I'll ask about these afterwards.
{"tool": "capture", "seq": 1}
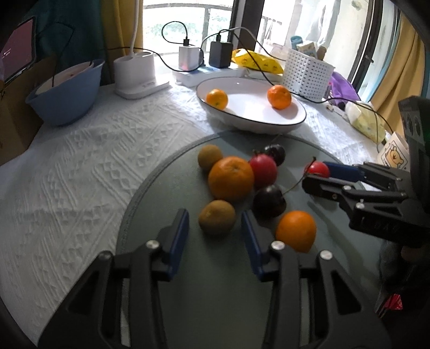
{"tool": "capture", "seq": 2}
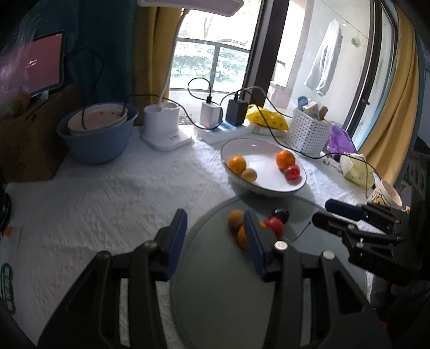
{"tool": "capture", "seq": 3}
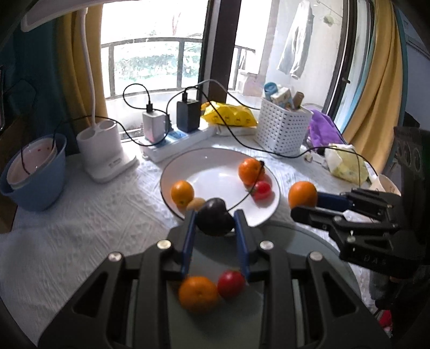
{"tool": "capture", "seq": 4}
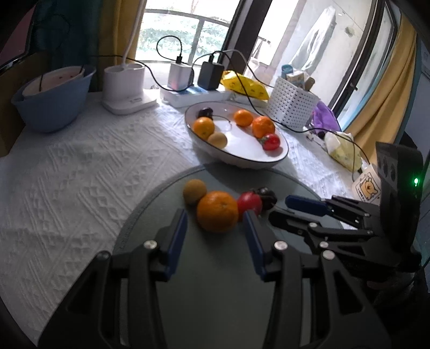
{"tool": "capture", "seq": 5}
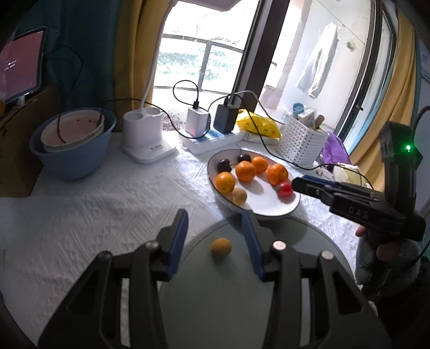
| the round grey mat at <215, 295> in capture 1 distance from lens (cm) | 9.3 |
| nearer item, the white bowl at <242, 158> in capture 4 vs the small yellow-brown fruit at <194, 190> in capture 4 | small yellow-brown fruit |
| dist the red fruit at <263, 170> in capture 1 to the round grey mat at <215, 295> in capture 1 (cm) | 10.9 |
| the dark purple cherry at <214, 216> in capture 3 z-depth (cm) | 10.9 |
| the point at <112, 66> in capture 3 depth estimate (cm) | 113.3 |
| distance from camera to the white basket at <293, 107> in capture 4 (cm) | 33.2 |
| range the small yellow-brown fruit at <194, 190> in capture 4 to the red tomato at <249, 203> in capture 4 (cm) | 5.4 |
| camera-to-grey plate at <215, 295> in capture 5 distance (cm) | 14.6 |
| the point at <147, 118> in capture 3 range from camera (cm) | 28.0 |
